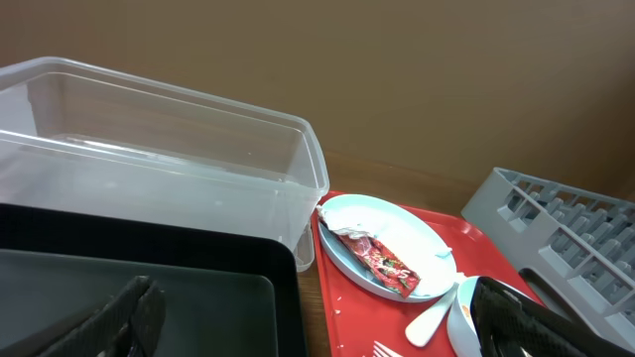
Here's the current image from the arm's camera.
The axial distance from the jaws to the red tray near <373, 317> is 15.5 cm.
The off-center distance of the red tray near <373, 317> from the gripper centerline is 5.6 cm right.
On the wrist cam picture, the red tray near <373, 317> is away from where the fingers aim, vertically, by 19.1 cm down.
